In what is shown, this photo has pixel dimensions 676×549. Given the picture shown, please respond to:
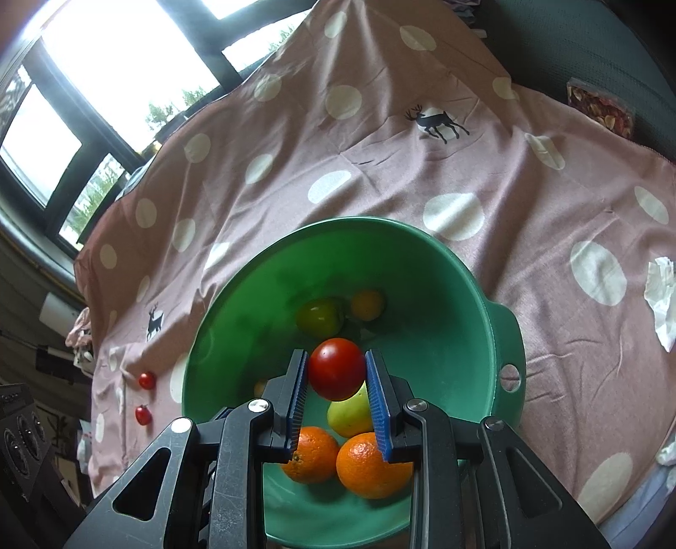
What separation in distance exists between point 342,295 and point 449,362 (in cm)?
10.6

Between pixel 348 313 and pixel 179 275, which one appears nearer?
pixel 348 313

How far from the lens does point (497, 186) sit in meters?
0.23

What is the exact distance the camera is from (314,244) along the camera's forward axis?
0.19 metres

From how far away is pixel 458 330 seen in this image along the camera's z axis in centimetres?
14.2

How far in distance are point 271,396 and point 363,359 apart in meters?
0.05

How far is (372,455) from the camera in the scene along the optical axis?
0.389ft

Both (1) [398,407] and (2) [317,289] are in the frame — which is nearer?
(1) [398,407]

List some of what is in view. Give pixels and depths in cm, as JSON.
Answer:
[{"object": "green bowl", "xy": [427, 270], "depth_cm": 14.8}]

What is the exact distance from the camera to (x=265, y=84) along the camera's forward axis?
1.276 ft

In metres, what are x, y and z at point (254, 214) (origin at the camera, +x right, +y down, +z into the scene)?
(-0.130, -0.118, 0.384)

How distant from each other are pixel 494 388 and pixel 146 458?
11.9cm

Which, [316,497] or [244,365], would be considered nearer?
[316,497]

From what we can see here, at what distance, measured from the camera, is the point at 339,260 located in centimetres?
20.3

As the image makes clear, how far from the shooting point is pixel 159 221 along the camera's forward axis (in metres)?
0.48

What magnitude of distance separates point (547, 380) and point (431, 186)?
22.4 centimetres

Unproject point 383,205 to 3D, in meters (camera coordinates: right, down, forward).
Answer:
(0.050, -0.092, 0.268)

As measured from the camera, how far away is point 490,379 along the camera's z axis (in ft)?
0.28
